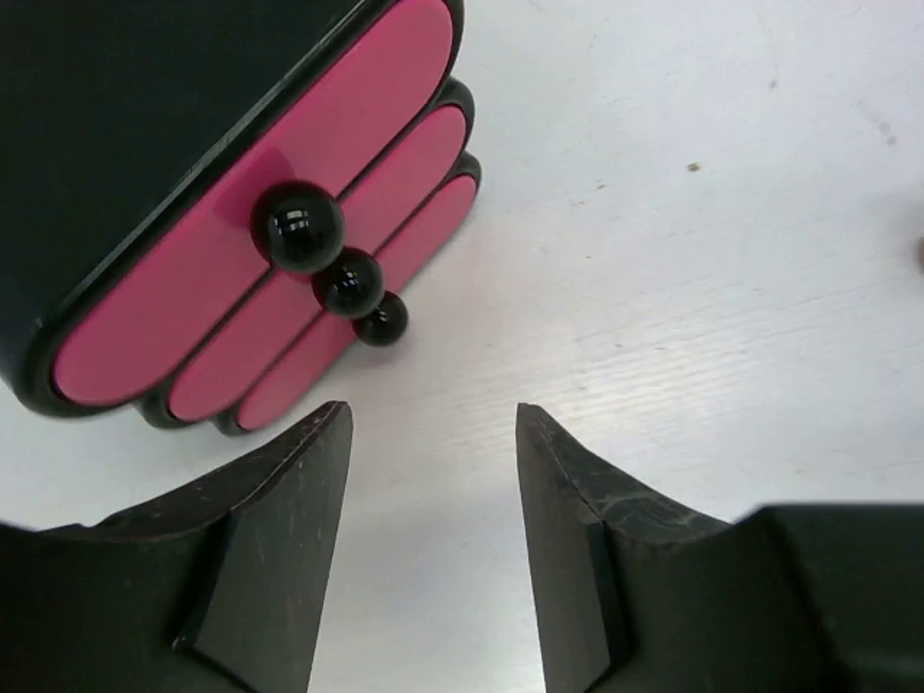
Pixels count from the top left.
Distance from the fingertips to the round black knob at (348, 288): 11.7 centimetres.
